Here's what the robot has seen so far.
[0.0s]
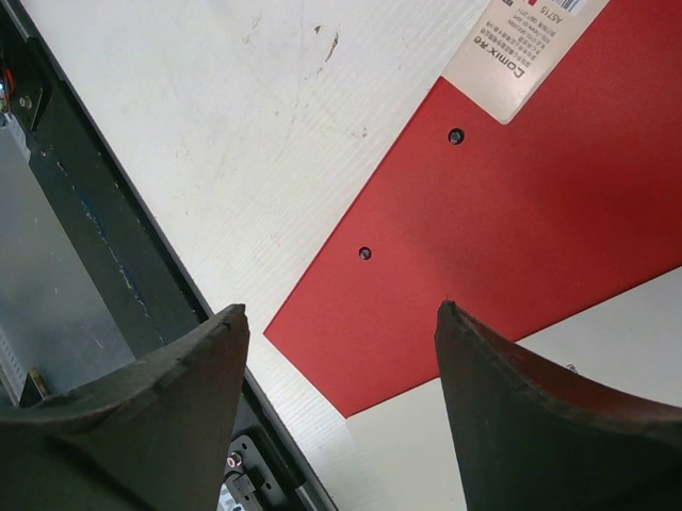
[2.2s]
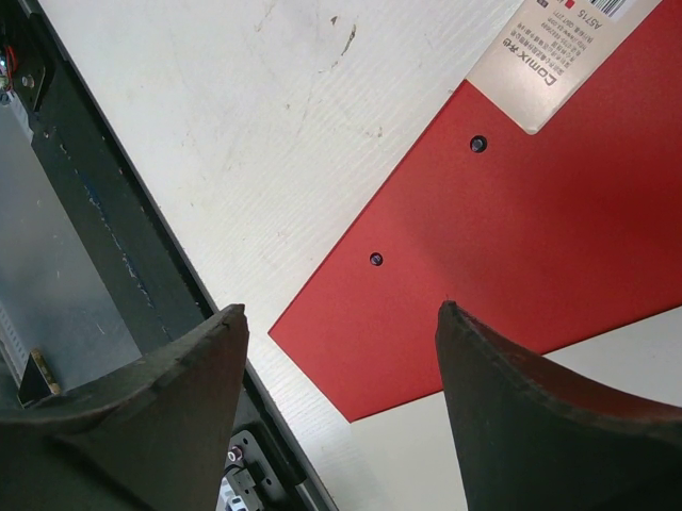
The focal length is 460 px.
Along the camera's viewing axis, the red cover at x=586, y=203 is 19.8 cm out.
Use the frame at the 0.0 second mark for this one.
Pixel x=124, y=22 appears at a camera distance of 39.2 cm.
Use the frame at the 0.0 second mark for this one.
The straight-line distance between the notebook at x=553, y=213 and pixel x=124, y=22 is 38.0 cm.
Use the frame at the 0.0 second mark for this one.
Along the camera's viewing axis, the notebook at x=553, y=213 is 21.4 cm out.
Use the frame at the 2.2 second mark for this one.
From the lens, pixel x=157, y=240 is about 43.0 cm away.
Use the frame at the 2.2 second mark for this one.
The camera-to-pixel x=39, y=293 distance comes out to 62.9 cm.
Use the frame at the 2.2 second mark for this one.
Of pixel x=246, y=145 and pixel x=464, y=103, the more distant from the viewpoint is pixel x=246, y=145.
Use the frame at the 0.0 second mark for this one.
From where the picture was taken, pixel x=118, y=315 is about 50.1 cm away.
